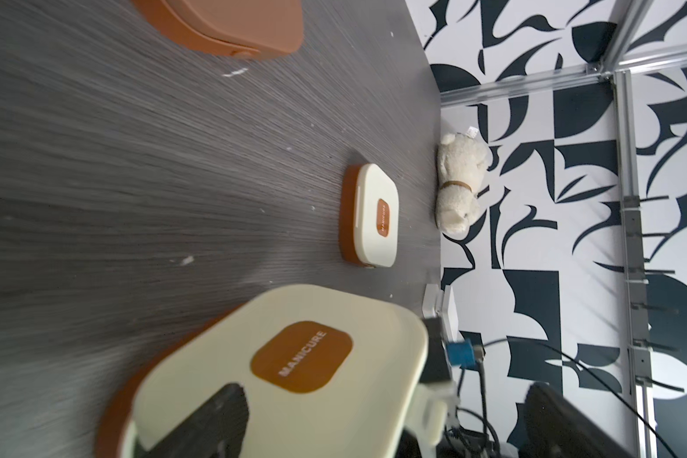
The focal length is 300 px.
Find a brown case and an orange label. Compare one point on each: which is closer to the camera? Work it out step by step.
Brown case: at (238, 18), depth ≈ 16.0 cm
Orange label: at (382, 224), depth ≈ 35.1 cm
Compare the depths: 16.0 < 35.1
Answer: brown case
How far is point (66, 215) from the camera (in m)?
0.115
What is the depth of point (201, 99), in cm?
16.8
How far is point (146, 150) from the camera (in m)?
0.142
